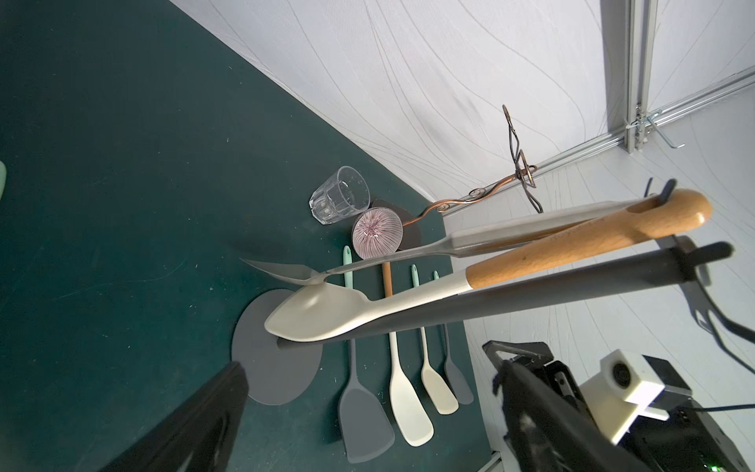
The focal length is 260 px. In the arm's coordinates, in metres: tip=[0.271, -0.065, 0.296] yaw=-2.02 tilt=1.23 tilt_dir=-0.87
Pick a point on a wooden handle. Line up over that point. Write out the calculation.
Wooden handle: at (572, 241)
Where the gripper would land: (149, 396)
Gap right in the image ≈ 0.098 m
Gap up in the image ≈ 0.067 m
Image right, in the arm's axes = (cos(yaw), sin(yaw)) = (cos(-2.02), sin(-2.02)) = (-0.434, -0.901)
Image up, in the arm's axes = (-sin(yaw), cos(yaw)) = (0.901, -0.434)
Move = gap right * image right + gap up * image up = 0.098 * (-0.434, -0.901) + 0.067 * (0.901, -0.434) = (0.018, -0.117) m
Goal = tip + move = (0.271, -0.065) + (0.018, -0.117) = (0.289, -0.182) m
Length of the move = sqrt(0.018^2 + (-0.117)^2) = 0.118 m
Lined up already (within 0.02 m)? 0.118 >= 0.02, so no
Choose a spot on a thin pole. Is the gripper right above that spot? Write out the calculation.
Thin pole: at (531, 286)
Where the gripper would land: (149, 396)
Gap right in the image ≈ 0.122 m
Gap up in the image ≈ 0.057 m
Image right, in the arm's axes = (cos(yaw), sin(yaw)) = (cos(-2.02), sin(-2.02)) = (-0.434, -0.901)
Image up, in the arm's axes = (-sin(yaw), cos(yaw)) = (0.901, -0.434)
Move = gap right * image right + gap up * image up = 0.122 * (-0.434, -0.901) + 0.057 * (0.901, -0.434) = (-0.002, -0.135) m
Goal = tip + move = (0.271, -0.065) + (-0.002, -0.135) = (0.269, -0.200) m
Length of the move = sqrt((-0.002)^2 + (-0.135)^2) = 0.135 m
Lined up (within 0.02 m)? 0.135 >= 0.02, so no
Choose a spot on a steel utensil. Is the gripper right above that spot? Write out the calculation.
Steel utensil: at (461, 241)
Where the gripper would land: (149, 396)
Gap right in the image ≈ 0.104 m
Gap up in the image ≈ 0.096 m
Image right, in the arm's axes = (cos(yaw), sin(yaw)) = (cos(-2.02), sin(-2.02)) = (-0.434, -0.901)
Image up, in the arm's axes = (-sin(yaw), cos(yaw)) = (0.901, -0.434)
Move = gap right * image right + gap up * image up = 0.104 * (-0.434, -0.901) + 0.096 * (0.901, -0.434) = (0.041, -0.135) m
Goal = tip + move = (0.271, -0.065) + (0.041, -0.135) = (0.312, -0.200) m
Length of the move = sqrt(0.041^2 + (-0.135)^2) = 0.141 m
Lined up (within 0.02 m)? 0.141 >= 0.02, so no
